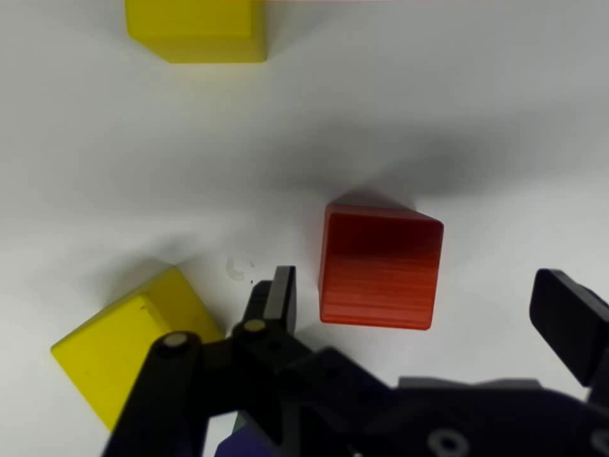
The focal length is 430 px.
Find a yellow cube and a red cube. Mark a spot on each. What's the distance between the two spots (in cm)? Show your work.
Yellow cube: pixel (108, 348), depth ≈ 18.8 cm
Red cube: pixel (380, 273), depth ≈ 18.8 cm
Gap across the image ≈ 12.3 cm
Depth gap = 18.8 - 18.8 = 0.0 cm
Total distance = sqrt(gap across the image^2 + depth gap^2) = sqrt(12.3^2 + 0.0^2) = 12.3 cm
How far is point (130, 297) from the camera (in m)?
0.19
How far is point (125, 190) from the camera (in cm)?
22.8
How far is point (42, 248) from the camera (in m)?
0.23
